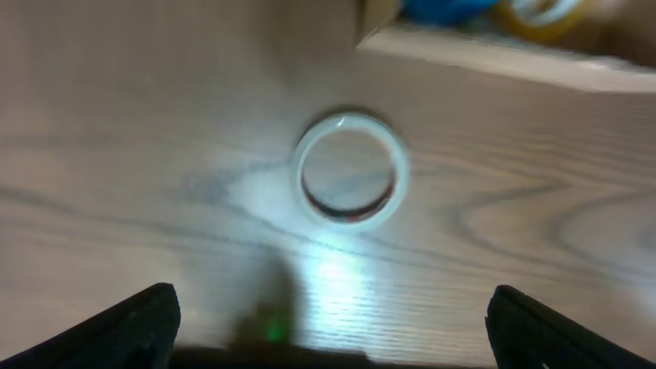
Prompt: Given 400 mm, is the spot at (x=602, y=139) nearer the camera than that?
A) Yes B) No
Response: A)

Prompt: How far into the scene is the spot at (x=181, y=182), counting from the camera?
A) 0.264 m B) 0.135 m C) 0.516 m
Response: A)

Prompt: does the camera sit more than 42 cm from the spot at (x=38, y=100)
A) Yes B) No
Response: B)

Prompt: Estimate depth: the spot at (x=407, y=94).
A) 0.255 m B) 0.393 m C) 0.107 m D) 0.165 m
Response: A)

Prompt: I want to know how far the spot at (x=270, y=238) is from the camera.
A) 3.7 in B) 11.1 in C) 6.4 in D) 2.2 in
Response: B)

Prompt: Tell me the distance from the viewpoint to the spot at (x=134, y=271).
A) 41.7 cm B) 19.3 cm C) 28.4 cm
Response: C)

